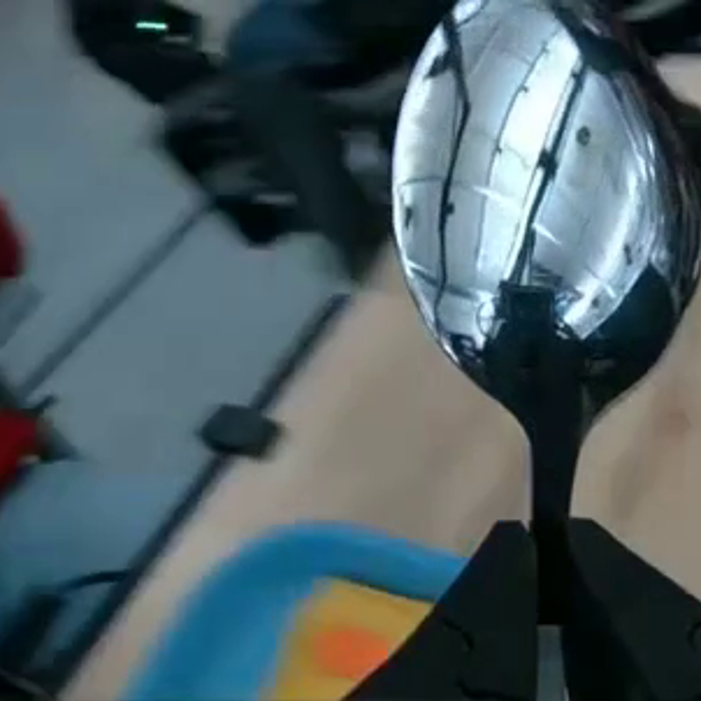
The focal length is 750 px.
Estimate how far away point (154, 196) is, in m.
2.533
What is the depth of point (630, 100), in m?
0.106
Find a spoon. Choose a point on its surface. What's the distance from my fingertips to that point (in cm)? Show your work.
Where the fingertips would meet: at (538, 548), depth ≈ 10.9 cm
Spoon: at (541, 189), depth ≈ 10.5 cm
Forward = object depth - fingertip depth = 10.5 - 10.9 = -0.4 cm
Right of the fingertips ≈ 0.0 cm
Down from the fingertips ≈ -5.1 cm
Distance = √(forward² + right² + down²) = √((-0.4)² + 0.0² + (-5.1)²) = 5.1 cm
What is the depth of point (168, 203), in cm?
246.9
